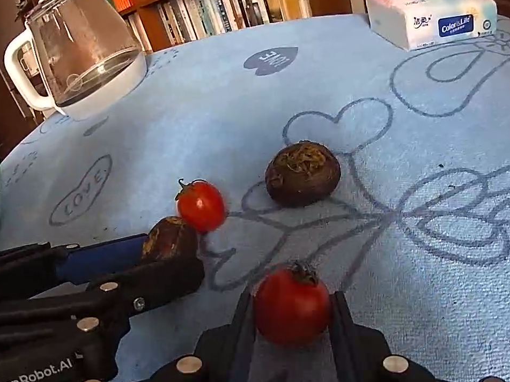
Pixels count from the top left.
In the photo, the tomato near (293, 307) appears, relative to the tissue pack, more to the left.
the tissue pack is the destination; in depth from the camera, the tomato near (293, 307) goes farther
Vertical direction in the photo, the tomato near (293, 307) to the tissue pack: up.
